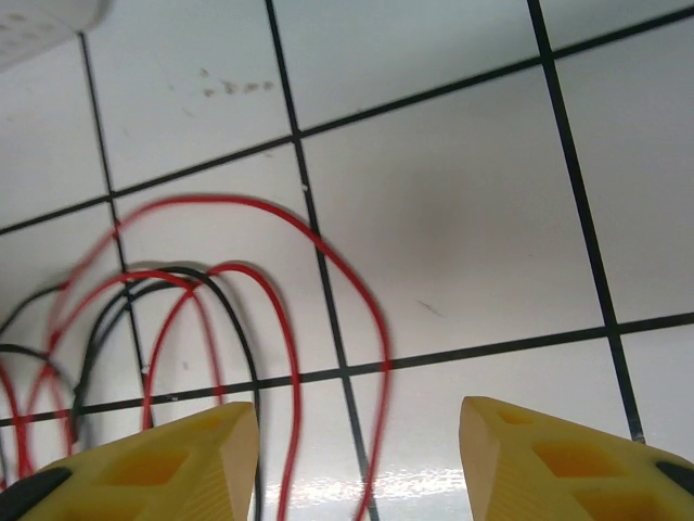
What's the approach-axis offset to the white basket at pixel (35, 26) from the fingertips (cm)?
About 15.2 cm

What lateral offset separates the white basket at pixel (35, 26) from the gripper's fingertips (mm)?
144 mm to the left

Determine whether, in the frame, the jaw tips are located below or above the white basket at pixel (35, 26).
Below

